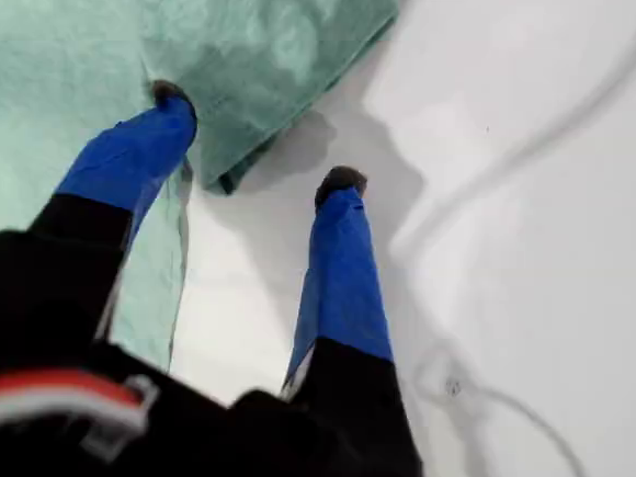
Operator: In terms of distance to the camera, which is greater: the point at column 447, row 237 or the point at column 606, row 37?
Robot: point at column 447, row 237
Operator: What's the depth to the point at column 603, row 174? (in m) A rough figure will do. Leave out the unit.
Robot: 0.17
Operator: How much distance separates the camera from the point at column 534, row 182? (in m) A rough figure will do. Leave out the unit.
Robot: 0.18
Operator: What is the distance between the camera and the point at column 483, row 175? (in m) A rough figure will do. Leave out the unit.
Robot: 0.19
